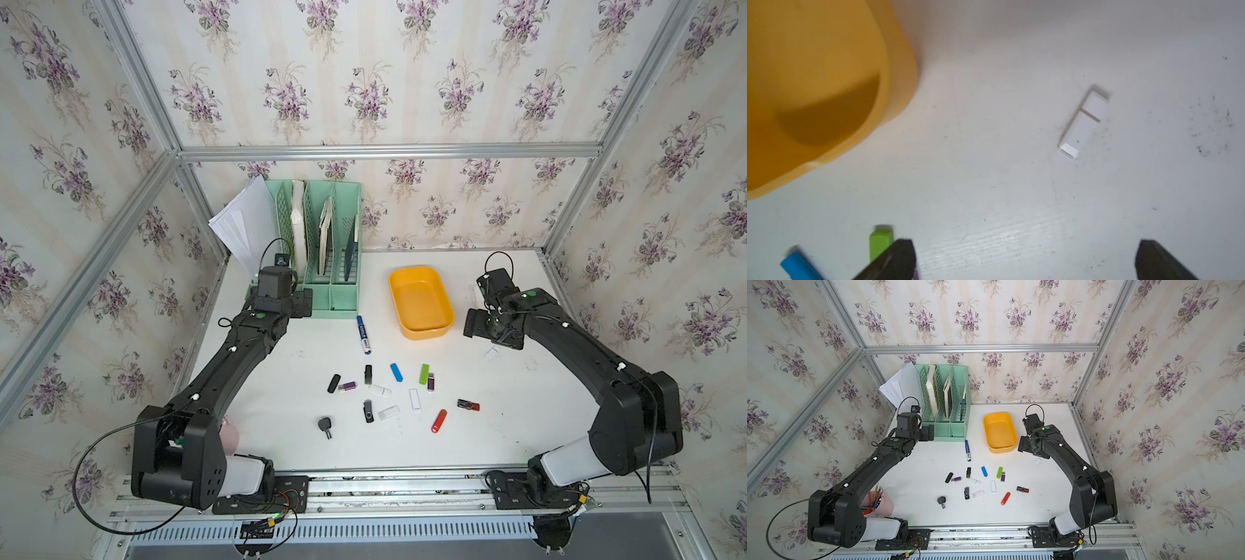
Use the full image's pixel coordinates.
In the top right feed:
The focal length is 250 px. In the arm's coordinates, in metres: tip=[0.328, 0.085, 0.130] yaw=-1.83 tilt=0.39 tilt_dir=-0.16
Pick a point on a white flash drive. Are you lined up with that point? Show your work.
White flash drive: pixel (1084, 123)
Spot straight below the gripper: (1024, 163)
Error right in the picture ≈ 0.050 m
Error up in the picture ≈ 0.033 m
Picture right, in the arm's axes = (cos(yaw), sin(yaw)) = (cos(-1.83), sin(-1.83)) = (-0.256, -0.967)
Picture up, in the arm's axes = (-sin(yaw), cos(yaw)) = (0.967, -0.256)
Move = error right · picture right + error up · picture up = 0.050 · (-0.256, -0.967) + 0.033 · (0.967, -0.256) = (0.019, -0.057) m
Goal = tip + move = (0.328, 0.085) + (0.019, -0.057) = (0.347, 0.028) m
Length of the move = √(0.019² + (-0.057)²) = 0.060 m
Lined up (within 0.02 m)? 0.060 ≥ 0.02, so no
